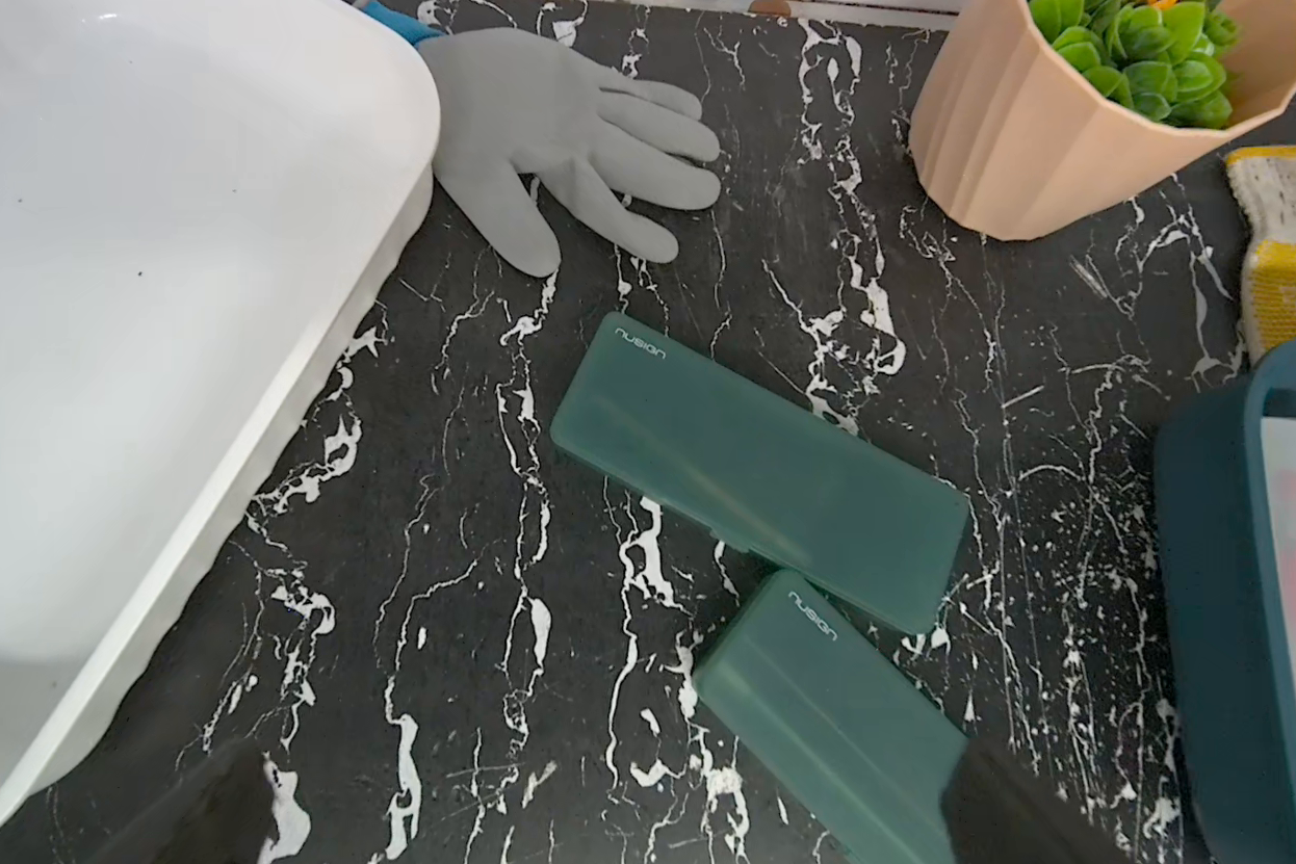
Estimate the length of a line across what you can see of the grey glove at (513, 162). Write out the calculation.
True size ≈ 11.1 cm
Edge pixels: (484, 239), (559, 43)
Size in the image = √((559 - 484)² + (239 - 43)²) = 210 px
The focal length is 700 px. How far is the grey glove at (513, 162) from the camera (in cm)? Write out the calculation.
Distance = focal length · true size / size in the image = 700 · 11.1 / 210 = 37.0 cm
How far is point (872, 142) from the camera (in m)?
0.411
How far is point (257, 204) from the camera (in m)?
0.362
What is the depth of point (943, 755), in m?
0.300
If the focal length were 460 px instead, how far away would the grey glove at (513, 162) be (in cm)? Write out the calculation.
Distance = focal length · true size / size in the image = 460 · 11.1 / 210 = 24.3 cm
